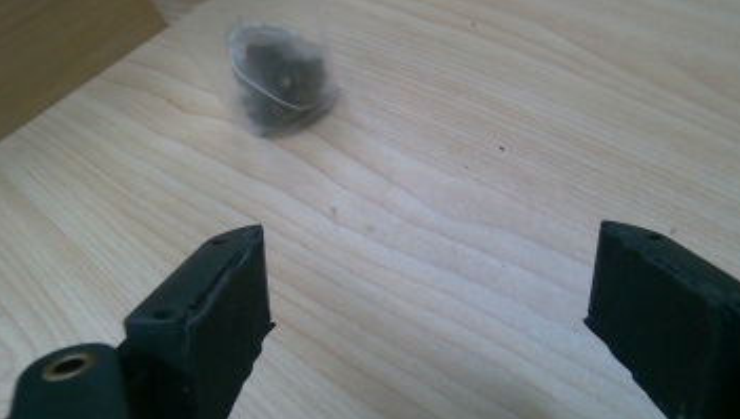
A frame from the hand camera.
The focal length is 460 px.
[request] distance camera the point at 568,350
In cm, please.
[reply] 13
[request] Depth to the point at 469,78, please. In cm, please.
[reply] 20
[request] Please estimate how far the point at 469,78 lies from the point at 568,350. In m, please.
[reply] 0.12
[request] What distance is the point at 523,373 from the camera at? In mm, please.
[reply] 127
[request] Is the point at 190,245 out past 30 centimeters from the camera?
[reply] Nope
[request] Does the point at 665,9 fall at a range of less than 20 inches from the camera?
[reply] Yep
